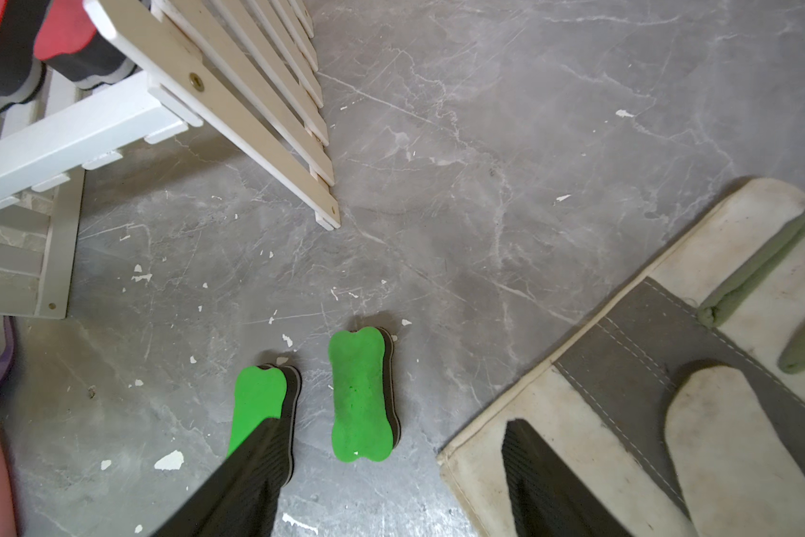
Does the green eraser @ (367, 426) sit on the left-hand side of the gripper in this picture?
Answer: yep
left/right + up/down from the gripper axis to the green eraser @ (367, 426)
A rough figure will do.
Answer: left 1 centimetre and down 8 centimetres
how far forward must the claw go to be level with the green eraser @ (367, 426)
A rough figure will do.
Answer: 7 centimetres
